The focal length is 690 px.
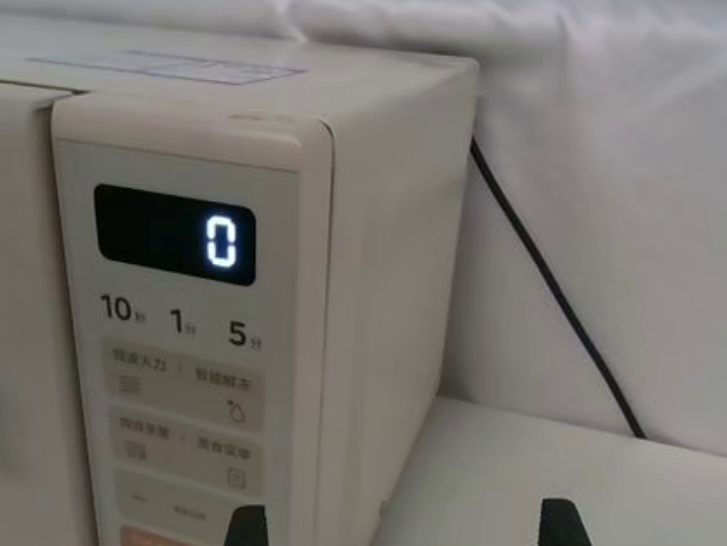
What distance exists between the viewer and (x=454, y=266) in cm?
49.9

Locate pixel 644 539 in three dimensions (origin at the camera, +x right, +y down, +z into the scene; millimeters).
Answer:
(169, 161, 400)

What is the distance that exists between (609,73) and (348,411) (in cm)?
27.8

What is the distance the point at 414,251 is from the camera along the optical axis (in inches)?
12.99

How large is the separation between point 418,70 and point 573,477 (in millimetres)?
284

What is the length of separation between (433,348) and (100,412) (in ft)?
0.827

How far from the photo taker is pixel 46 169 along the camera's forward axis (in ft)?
0.682

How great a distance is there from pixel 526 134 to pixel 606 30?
0.076 metres

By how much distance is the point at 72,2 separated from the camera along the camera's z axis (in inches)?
19.95

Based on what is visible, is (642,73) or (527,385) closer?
(642,73)

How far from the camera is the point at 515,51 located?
42.7 cm

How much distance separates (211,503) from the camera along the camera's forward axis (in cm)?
23.4

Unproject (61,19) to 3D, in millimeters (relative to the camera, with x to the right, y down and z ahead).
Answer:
(-209, -175, 485)

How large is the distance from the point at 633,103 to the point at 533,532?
0.267 metres

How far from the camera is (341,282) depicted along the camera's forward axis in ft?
0.736

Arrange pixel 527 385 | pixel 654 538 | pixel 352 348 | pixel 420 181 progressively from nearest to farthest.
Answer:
pixel 352 348, pixel 420 181, pixel 654 538, pixel 527 385

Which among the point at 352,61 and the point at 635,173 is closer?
the point at 352,61

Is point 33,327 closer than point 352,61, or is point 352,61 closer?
point 33,327

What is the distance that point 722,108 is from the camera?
0.402 metres

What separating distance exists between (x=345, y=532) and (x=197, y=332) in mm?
138

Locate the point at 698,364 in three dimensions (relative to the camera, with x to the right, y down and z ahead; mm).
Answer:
(231, 63, 464)

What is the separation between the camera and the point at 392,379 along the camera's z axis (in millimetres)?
335

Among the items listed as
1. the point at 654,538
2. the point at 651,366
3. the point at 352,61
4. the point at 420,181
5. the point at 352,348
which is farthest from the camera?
the point at 651,366
